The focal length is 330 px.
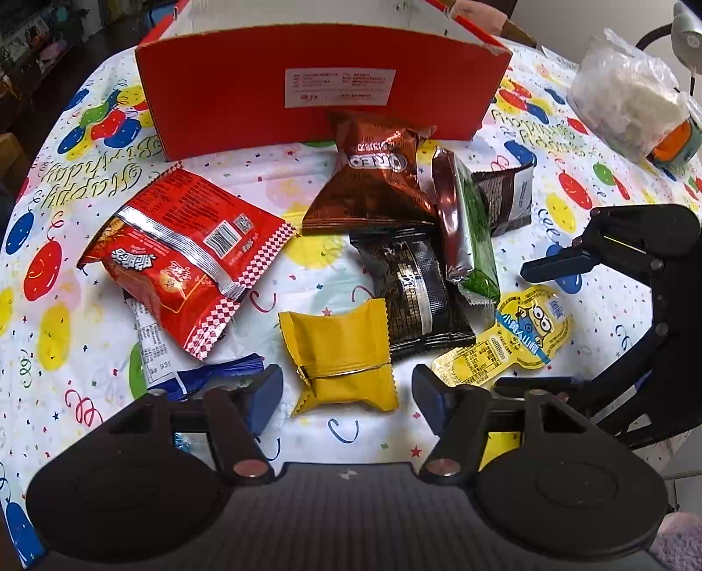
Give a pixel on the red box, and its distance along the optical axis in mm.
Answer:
[228, 97], 192 mm

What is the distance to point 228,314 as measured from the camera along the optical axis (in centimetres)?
15.3

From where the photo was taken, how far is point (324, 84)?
201mm

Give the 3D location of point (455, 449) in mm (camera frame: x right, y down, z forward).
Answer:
(25, 36, 66)

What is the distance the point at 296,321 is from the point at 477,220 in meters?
0.131

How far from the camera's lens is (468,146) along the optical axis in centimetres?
27.7

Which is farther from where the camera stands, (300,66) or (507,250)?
(507,250)

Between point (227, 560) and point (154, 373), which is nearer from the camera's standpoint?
point (227, 560)

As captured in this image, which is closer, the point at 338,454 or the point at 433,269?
the point at 338,454

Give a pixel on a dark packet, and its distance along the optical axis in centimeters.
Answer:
[509,198], 21.0 centimeters

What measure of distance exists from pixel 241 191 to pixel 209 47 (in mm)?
108

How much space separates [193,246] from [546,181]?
320 millimetres

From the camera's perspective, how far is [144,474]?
0.050 m

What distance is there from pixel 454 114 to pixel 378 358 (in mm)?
225

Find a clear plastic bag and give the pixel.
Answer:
[628, 106]

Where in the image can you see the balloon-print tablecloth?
[62, 334]

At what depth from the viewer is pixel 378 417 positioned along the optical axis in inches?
6.52

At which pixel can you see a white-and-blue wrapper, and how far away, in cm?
(162,360), 14.7 cm

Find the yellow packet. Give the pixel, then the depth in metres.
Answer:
(338,352), 0.152 metres

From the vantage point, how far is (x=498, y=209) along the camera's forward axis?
21.5 cm

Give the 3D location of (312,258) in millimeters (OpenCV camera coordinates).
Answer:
(-22, -21, 204)

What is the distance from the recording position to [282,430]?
0.157m

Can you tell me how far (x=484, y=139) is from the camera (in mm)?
291
